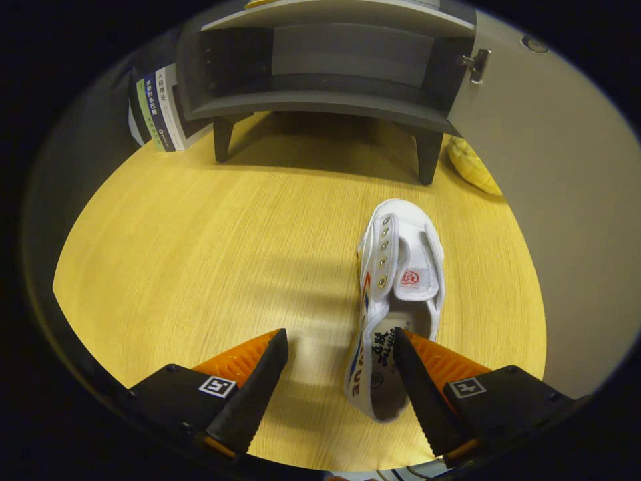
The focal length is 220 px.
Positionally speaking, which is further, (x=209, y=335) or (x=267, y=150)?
(x=267, y=150)

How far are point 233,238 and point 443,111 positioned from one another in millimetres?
314

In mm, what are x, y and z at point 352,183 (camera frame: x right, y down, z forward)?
(41, -87, 279)

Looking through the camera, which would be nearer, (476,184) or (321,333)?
(321,333)

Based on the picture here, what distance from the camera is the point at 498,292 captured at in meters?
0.176

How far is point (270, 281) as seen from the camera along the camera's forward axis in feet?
0.672

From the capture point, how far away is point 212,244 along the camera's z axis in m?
0.234

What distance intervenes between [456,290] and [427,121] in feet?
0.672

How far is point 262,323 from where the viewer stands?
180 mm

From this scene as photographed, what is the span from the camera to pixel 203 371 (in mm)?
80

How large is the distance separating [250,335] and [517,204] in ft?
0.775

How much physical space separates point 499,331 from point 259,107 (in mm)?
382

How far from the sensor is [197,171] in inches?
12.39

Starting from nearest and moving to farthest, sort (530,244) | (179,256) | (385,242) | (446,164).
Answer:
(530,244), (385,242), (179,256), (446,164)

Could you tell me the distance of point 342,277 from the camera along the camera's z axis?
0.203 metres

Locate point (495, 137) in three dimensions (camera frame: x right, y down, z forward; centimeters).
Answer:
(12.3, -9.0, 10.2)

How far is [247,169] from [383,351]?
0.319 m

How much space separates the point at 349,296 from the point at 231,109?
27.2 cm

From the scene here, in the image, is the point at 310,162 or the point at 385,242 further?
the point at 310,162

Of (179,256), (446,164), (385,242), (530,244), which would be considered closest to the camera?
(530,244)

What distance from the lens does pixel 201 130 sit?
375 millimetres

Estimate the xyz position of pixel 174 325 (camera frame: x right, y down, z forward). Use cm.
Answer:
(-16.0, 9.9, 17.8)

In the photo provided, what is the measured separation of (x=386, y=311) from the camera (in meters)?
0.131
